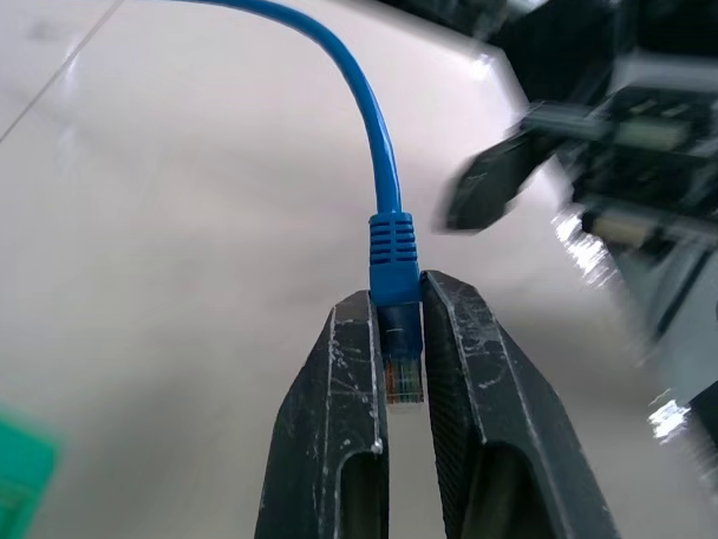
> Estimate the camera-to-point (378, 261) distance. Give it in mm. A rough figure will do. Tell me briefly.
Roughly 95 mm.
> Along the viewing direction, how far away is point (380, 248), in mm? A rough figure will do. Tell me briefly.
It's about 96 mm away.
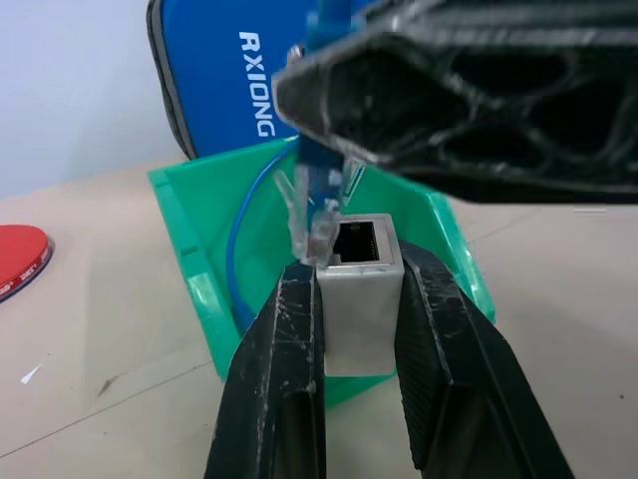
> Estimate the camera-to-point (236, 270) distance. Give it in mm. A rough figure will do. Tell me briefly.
Roughly 262 mm.
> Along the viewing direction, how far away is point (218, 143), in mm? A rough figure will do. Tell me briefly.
It's about 364 mm away.
